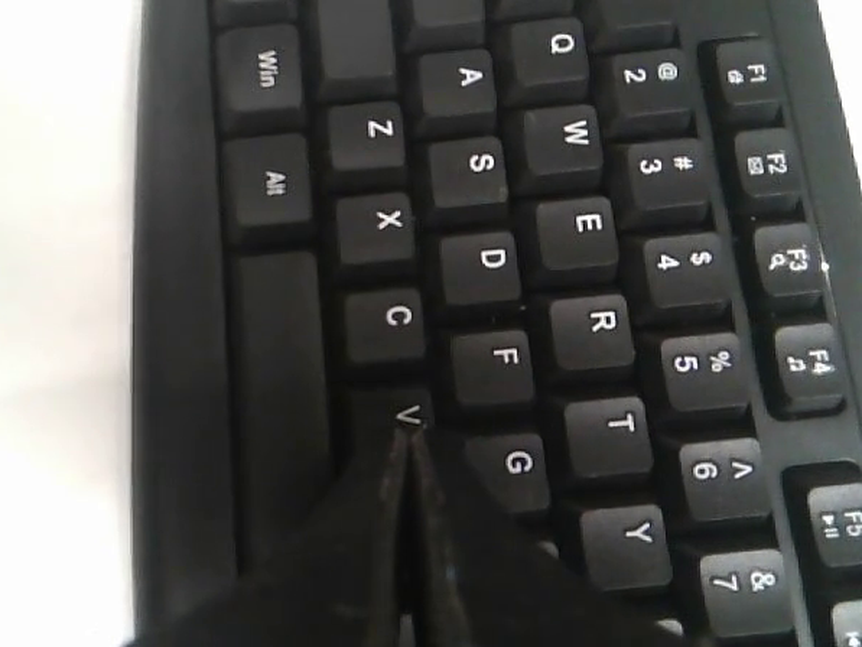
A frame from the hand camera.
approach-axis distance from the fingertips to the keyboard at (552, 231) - 31 millimeters
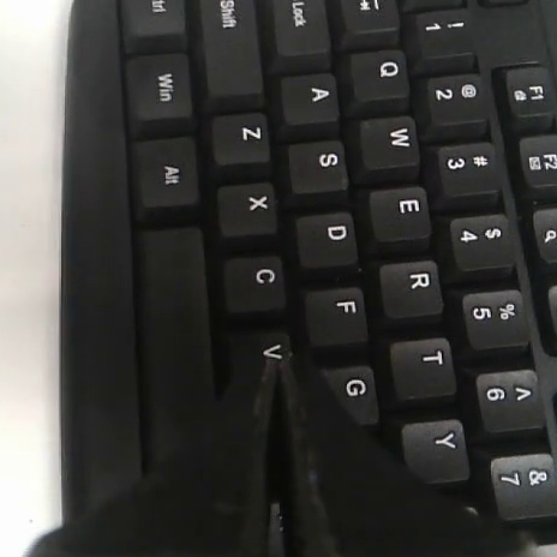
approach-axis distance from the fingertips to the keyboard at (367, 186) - 47 millimeters
